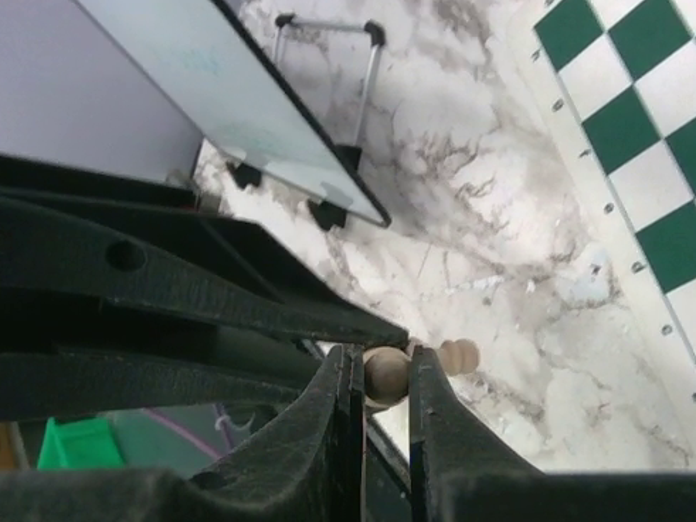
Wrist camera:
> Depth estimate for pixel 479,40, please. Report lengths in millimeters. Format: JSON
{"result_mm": 416}
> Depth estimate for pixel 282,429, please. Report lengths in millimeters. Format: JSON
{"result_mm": 93}
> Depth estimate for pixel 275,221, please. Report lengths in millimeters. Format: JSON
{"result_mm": 623}
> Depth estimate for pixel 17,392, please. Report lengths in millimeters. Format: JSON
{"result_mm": 164}
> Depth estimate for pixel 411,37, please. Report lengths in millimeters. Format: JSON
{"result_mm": 471}
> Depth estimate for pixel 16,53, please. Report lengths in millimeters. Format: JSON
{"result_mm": 660}
